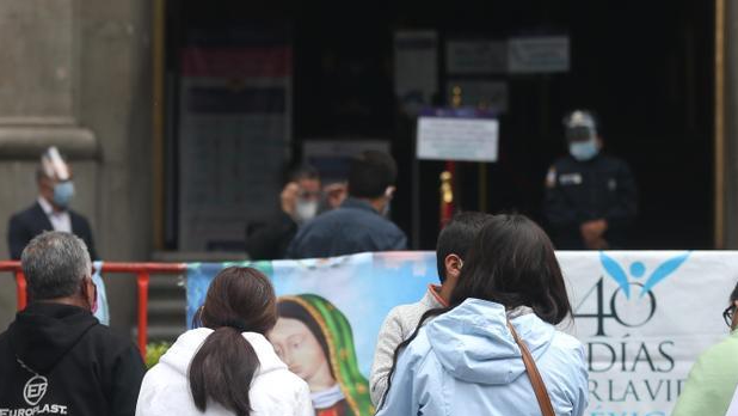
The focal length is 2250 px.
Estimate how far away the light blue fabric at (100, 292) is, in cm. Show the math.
Opposite edges: (97, 261), (103, 324)
True size ≈ 30.7 cm
Size in the image = √((103 - 97)² + (324 - 261)²) = 63 px
Depth = focal length · true size / size in the image = 2250 · 30.7 / 63 = 1096.4 cm
